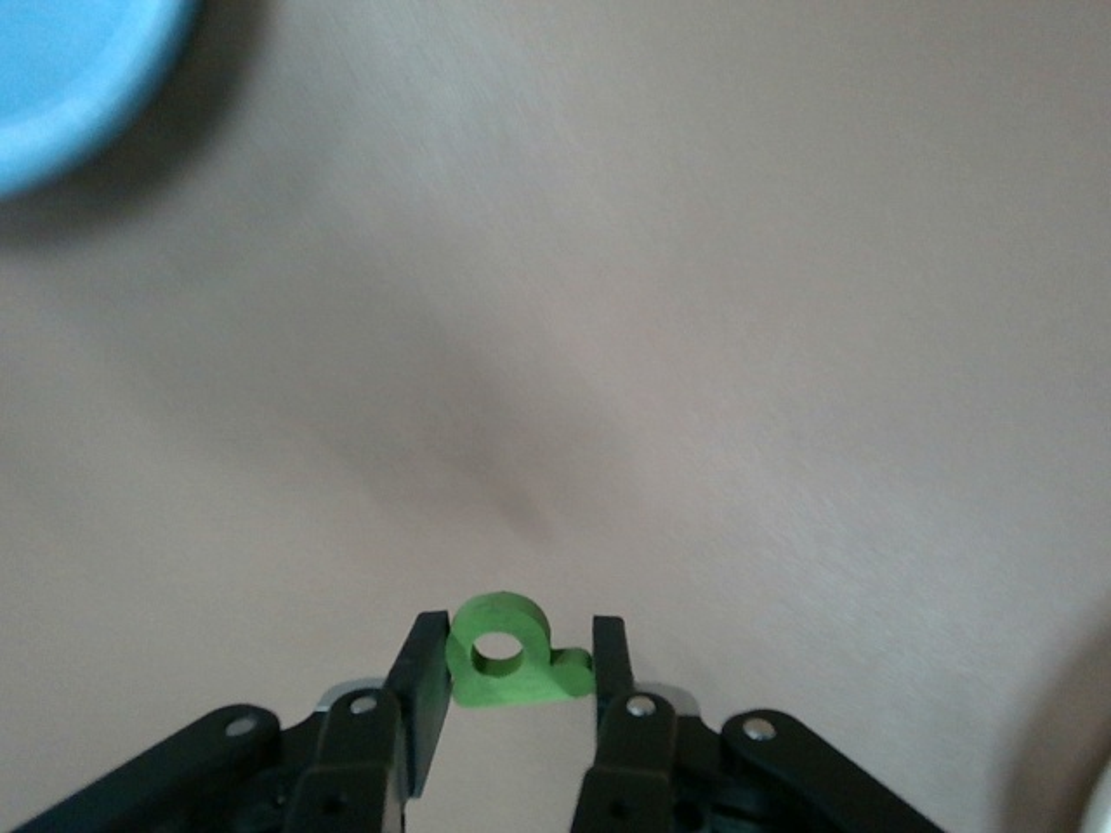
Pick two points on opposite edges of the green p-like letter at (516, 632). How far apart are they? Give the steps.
Physical span: about 2.4 cm
Edges: (514, 594), (522, 703)
Span in the image = sqrt((522 - 514)^2 + (703 - 594)^2) = 109 px
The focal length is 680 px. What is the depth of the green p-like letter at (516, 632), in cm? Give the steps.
Distance = focal length * physical span / span in the image = 680 * 2.4 / 109 = 15.0 cm
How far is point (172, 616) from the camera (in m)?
0.235
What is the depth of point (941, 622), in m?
0.215
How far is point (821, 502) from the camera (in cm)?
21.4
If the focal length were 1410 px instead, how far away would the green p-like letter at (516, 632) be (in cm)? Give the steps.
Distance = focal length * physical span / span in the image = 1410 * 2.4 / 109 = 31.0 cm
